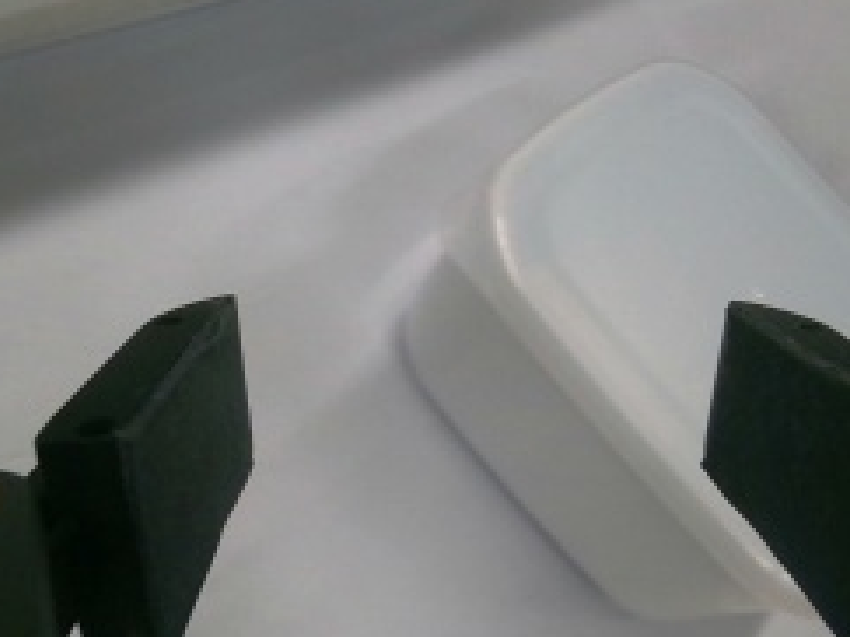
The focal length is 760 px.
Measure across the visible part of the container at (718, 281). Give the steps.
Physical size ≈ 12.1 cm
Opposite edges: (529, 510), (847, 210)
Apparent size = √((847 − 529)² + (510 − 210)²) = 437 px
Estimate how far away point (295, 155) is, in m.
0.221
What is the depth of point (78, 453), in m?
0.070
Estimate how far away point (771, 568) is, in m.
0.147
